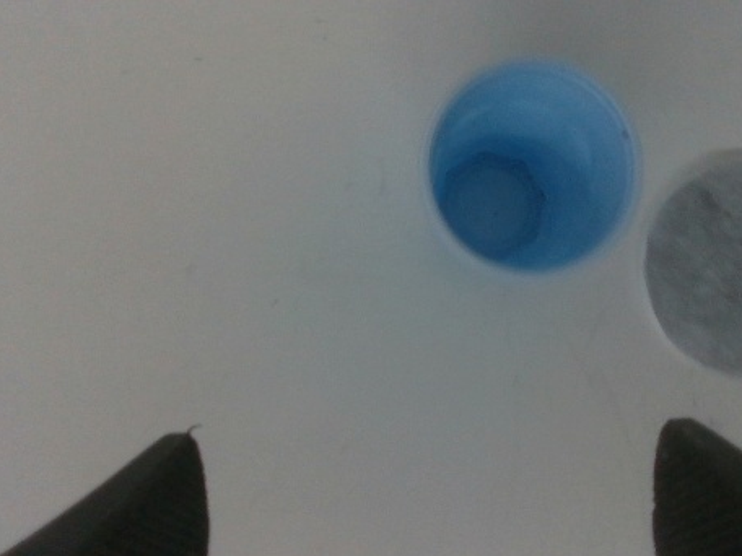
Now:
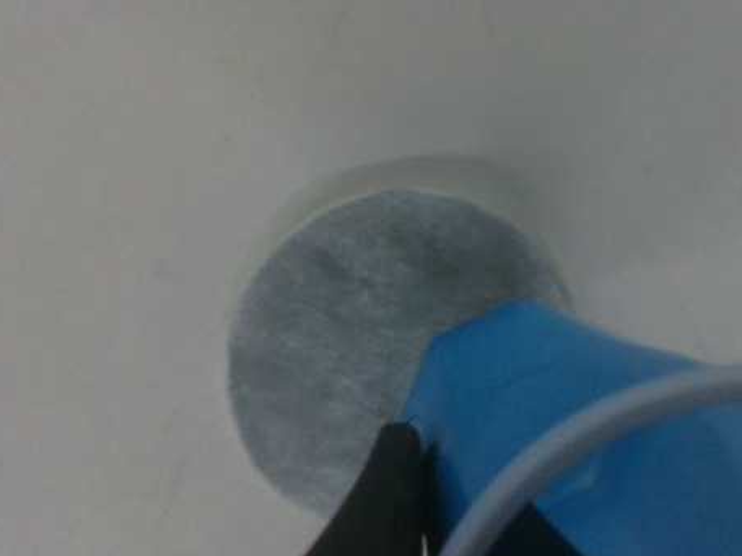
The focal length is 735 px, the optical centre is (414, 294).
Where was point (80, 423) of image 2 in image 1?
[551, 278]
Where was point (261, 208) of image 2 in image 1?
[668, 171]
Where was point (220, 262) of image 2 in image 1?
[642, 198]
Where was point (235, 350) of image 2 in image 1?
[647, 246]
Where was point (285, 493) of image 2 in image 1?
[665, 338]
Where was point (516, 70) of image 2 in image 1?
out of view
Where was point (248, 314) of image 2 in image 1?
[657, 227]
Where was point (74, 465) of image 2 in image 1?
[543, 303]
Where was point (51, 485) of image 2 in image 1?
[528, 312]
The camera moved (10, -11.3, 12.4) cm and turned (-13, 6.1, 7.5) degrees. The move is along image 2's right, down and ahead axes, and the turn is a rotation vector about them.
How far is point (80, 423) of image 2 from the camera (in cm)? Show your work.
In image 1: (551, 278)
Lens distortion: small
Corrected for the turn = (551, 278) rotated by (13, -6.1, -7.5) degrees = (460, 96)
Disparity in x = 460 − 80 = 380 px
Pixels from centre = 460 − 414 = 46 px
Depth = (focal length × move right − pixels from centre × move ahead) / disparity = (735 × 10 − 46 × 12.4) / 380 = (7350 − 570.4) / 380 = 6779.6 / 380 = 17.8 cm
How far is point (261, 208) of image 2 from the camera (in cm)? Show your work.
In image 1: (668, 171)
Lens distortion: small
Corrected for the turn = (668, 171) rotated by (13, -6.1, -7.5) degrees = (568, -33)
Disparity in x = 568 − 261 = 307 px
Pixels from centre = 568 − 414 = 154 px
Depth = (focal length × move right − pixels from centre × move ahead) / disparity = (735 × 10 − 154 × 12.4) / 307 = (7350 − 1909.6) / 307 = 5440.4 / 307 = 17.7 cm
